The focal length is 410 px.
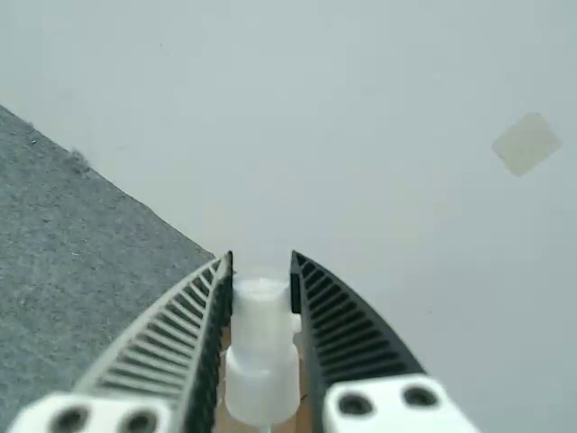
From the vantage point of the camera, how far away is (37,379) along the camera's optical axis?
29.2cm

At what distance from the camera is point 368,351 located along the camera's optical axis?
0.092m

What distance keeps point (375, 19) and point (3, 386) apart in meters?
0.464

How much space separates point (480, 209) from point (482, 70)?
0.536 feet

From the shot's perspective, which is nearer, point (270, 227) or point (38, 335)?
point (38, 335)

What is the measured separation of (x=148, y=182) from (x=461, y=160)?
0.389 m

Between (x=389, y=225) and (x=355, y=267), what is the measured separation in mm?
74

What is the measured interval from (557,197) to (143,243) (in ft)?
1.629

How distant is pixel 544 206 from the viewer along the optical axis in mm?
494

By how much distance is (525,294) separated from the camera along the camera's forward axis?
0.542 meters

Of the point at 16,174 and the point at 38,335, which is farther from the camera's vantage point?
the point at 16,174

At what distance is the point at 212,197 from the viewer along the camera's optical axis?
20.76 inches

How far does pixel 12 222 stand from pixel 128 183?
6.41 inches

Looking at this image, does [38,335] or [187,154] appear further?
[187,154]

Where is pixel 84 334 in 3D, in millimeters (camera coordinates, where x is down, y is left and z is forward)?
(98, 172, 344)

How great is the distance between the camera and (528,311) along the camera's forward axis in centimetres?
55.2

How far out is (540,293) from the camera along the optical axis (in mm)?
540

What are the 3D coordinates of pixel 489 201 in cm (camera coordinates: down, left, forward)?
(-2.0, -24.6, 49.9)

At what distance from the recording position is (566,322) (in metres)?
0.553

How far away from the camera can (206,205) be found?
1.747ft

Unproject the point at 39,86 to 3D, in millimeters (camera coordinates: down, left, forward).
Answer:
(-158, 298, 489)
